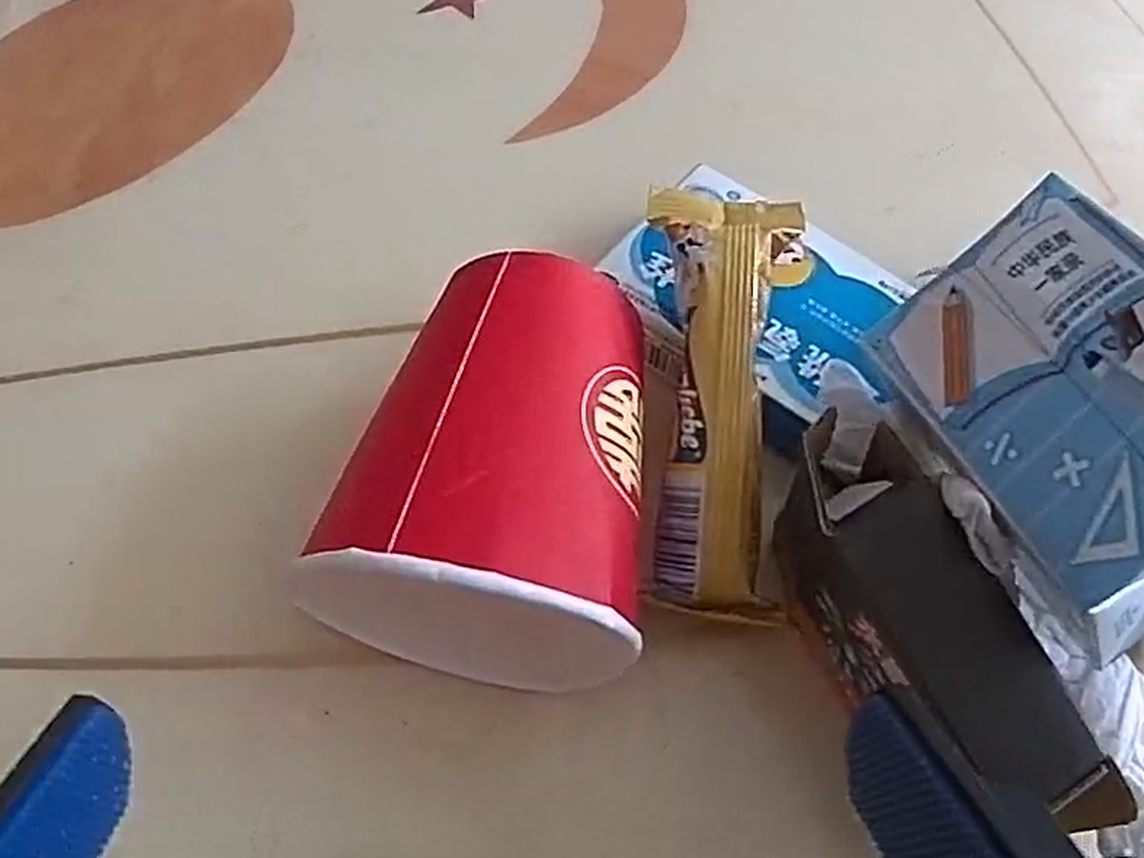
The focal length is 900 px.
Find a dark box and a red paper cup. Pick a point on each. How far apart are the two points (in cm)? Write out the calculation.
Dark box: at (885, 585), depth ≈ 15.9 cm
Red paper cup: at (474, 546), depth ≈ 16.4 cm
Difference in the image plane ≈ 7.9 cm
Depth difference = 16.4 - 15.9 = 0.5 cm
Total distance = √(difference in the image plane² + depth difference²) = √(7.9² + 0.5²) = 7.9 cm
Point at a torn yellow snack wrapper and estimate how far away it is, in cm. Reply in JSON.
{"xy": [731, 250], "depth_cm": 20.1}
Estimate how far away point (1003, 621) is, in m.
0.149
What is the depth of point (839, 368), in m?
0.206
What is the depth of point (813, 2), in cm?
34.3
